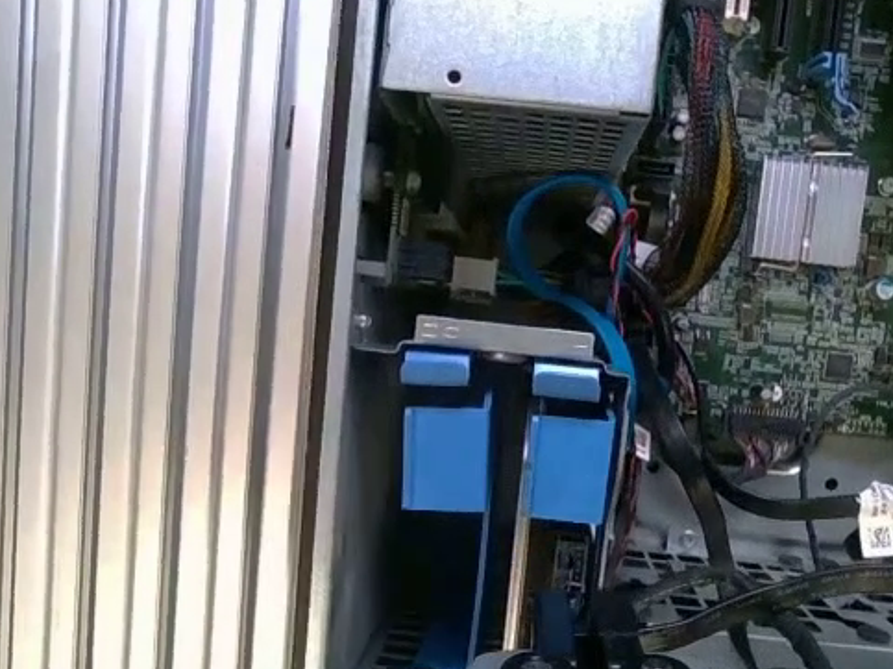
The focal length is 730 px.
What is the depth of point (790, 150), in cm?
30.3
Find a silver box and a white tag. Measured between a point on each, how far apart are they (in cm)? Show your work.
Silver box: at (533, 58), depth: about 16.4 cm
White tag: at (882, 501), depth: about 21.3 cm
Gap in the image plane: about 14.9 cm
Depth gap = 21.3 - 16.4 = 4.9 cm
Total distance = sqrt(gap in the image plane^2 + depth gap^2) = sqrt(14.9^2 + 4.9^2) = 15.7 cm
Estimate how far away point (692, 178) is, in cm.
23.3
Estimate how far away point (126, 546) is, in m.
0.348
